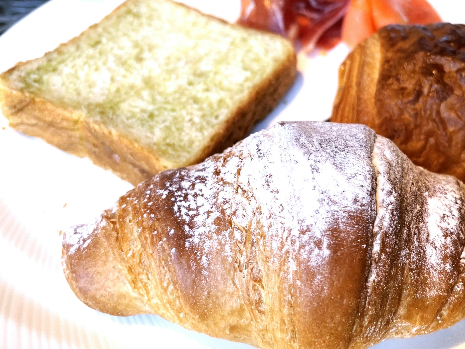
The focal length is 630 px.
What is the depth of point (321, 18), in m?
0.263
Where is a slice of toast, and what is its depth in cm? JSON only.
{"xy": [149, 86], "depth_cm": 22.4}
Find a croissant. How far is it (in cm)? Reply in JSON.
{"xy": [301, 248], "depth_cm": 15.7}
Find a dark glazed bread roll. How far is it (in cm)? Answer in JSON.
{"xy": [457, 106], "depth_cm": 19.1}
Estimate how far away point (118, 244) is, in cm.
16.8
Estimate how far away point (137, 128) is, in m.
0.212
